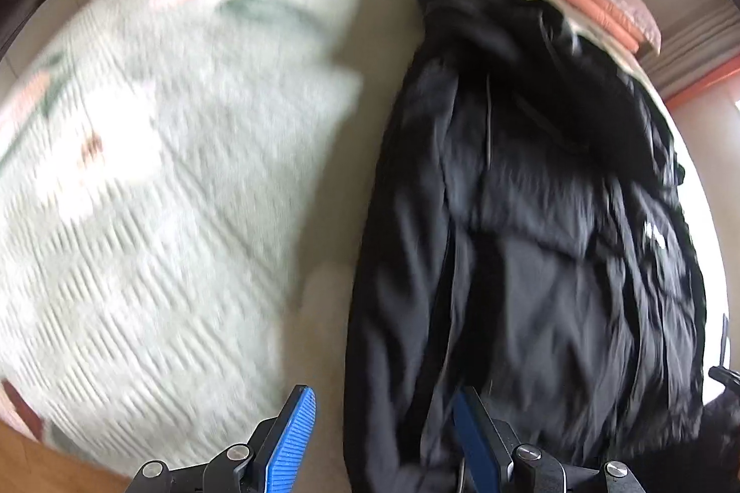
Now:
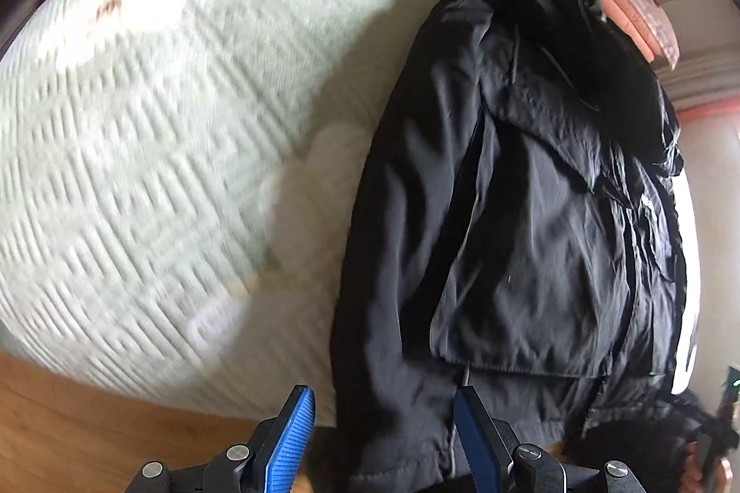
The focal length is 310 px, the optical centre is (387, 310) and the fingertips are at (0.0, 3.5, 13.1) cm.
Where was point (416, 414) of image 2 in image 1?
out of view
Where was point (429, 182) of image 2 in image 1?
[403, 328]
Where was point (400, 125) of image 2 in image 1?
[372, 274]
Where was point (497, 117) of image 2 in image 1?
[469, 225]
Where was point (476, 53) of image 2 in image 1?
[439, 155]
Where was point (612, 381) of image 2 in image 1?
[625, 426]
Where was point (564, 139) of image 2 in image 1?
[549, 208]
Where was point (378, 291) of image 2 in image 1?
[371, 426]
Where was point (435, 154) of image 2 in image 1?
[405, 298]
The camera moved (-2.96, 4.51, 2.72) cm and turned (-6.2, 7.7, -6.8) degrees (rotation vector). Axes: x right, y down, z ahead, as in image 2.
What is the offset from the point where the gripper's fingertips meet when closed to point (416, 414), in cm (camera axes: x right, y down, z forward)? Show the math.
Match in image 1: out of view, so can't triangulate
Depth ≈ 13.5 cm
Right of the camera ≈ 1.3 cm
Down from the camera ≈ 4.8 cm
From the fingertips = (right, down, depth) − fingertips = (1.3, 4.8, 13.5) − (0.0, 3.5, 13.1) = (1.3, 1.3, 0.4) cm
Would the fingertips close on that exact spot? maybe
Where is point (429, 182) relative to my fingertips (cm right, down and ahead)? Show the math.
Match in image 1: (403, 328)
Lens distortion: too large to triangulate
Depth ≈ 12.3 cm
Right of the camera ≈ 1.8 cm
Down from the camera ≈ -5.4 cm
From the fingertips = (right, down, depth) − fingertips = (1.8, -5.4, 12.3) − (0.0, 3.5, 13.1) = (1.8, -8.9, -0.8) cm
Would the fingertips close on that exact spot? no
